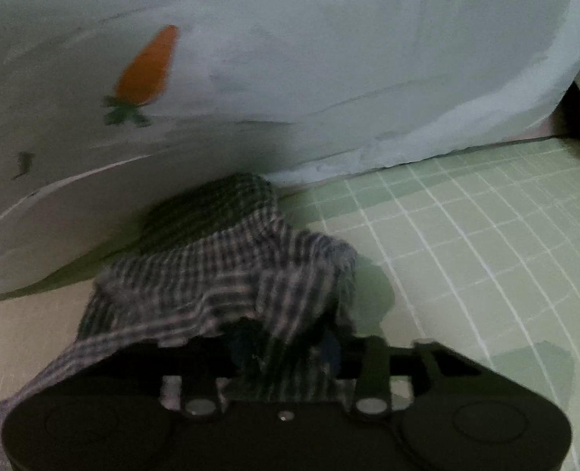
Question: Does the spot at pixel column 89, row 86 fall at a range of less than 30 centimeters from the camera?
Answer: Yes

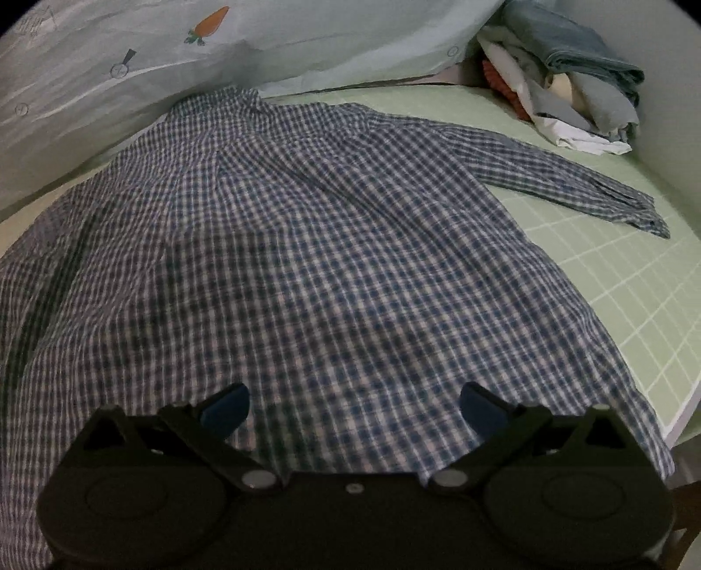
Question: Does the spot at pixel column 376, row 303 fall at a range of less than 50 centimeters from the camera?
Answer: Yes

